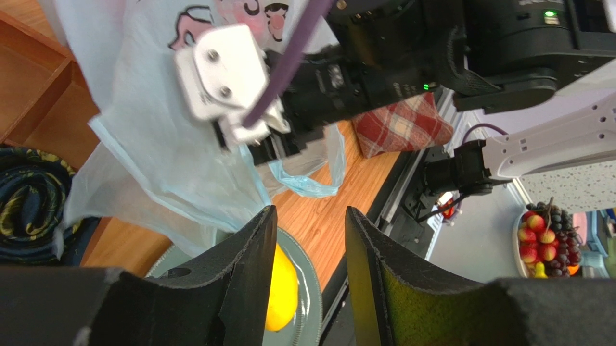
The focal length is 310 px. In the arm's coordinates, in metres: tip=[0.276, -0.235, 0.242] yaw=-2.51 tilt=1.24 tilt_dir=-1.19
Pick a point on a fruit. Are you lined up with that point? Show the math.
Fruit: pixel (283, 289)
Going straight down, the gripper lands at: (187, 242)
Offset right in the picture ≈ 0.089 m
Offset up in the picture ≈ -0.046 m
Picture right, in the arm's axes = (cos(yaw), sin(yaw)) = (cos(-2.51), sin(-2.51)) = (-0.807, -0.590)
Picture up, in the arm's axes = (-sin(yaw), cos(yaw)) = (0.590, -0.807)
Move = offset right × picture right + offset up × picture up = 0.089 × (-0.807, -0.590) + (-0.046) × (0.590, -0.807) = (-0.099, -0.015) m
Goal = tip + move = (0.276, -0.235) + (-0.099, -0.015) = (0.177, -0.250) m
Length of the move = √((-0.099)² + (-0.015)²) = 0.100 m
Lined up (within 0.02 m)? 0.100 ≥ 0.02, so no
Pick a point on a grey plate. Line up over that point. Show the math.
Grey plate: pixel (300, 333)
Going straight down, the gripper lands at: (187, 242)
Offset right in the picture ≈ 0.141 m
Offset up in the picture ≈ -0.102 m
Picture right, in the arm's axes = (cos(yaw), sin(yaw)) = (cos(-2.51), sin(-2.51)) = (-0.807, -0.590)
Picture up, in the arm's axes = (-sin(yaw), cos(yaw)) = (0.590, -0.807)
Move = offset right × picture right + offset up × picture up = 0.141 × (-0.807, -0.590) + (-0.102) × (0.590, -0.807) = (-0.174, -0.001) m
Goal = tip + move = (0.276, -0.235) + (-0.174, -0.001) = (0.102, -0.236) m
Length of the move = √((-0.174)² + (-0.001)²) = 0.174 m
Lined up already (within 0.02 m)? 0.174 ≥ 0.02, so no
